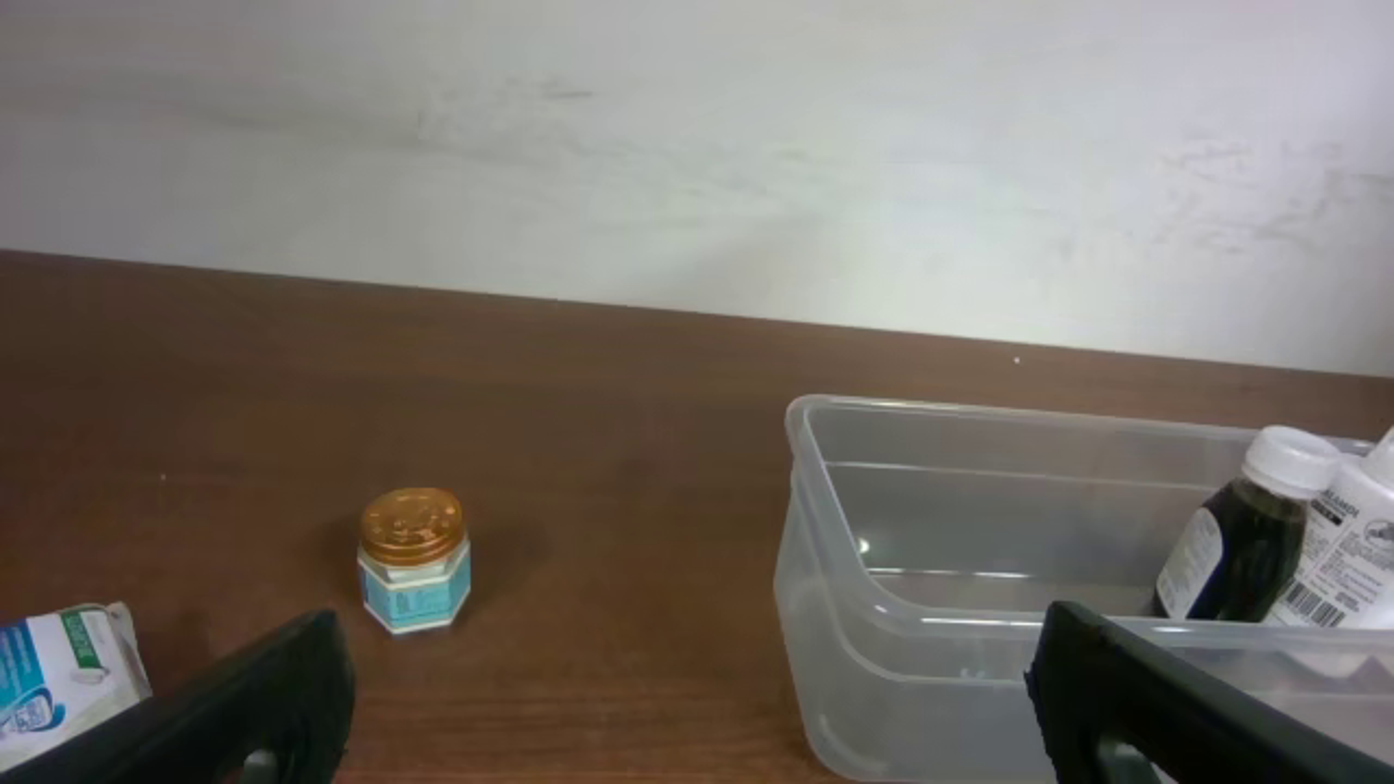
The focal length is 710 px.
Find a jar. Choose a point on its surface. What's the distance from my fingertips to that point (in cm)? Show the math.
Where the fingertips would meet: at (692, 644), depth: about 9.5 cm
Jar: at (414, 543), depth: about 27.5 cm
Ahead = object depth - fingertip depth = 27.5 - 9.5 = 18.0 cm
Right of the fingertips: about -11.0 cm
Down from the fingertips: about 2.5 cm
Straight-line distance = sqrt(ahead^2 + right^2 + down^2) = sqrt(18.0^2 + (-11.0)^2 + 2.5^2) = 21.2 cm
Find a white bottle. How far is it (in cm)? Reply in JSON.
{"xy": [1338, 595], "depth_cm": 32.5}
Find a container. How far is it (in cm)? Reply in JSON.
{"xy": [974, 512], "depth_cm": 35.0}
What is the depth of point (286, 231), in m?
0.571
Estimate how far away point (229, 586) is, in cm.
30.3
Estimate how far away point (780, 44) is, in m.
0.539
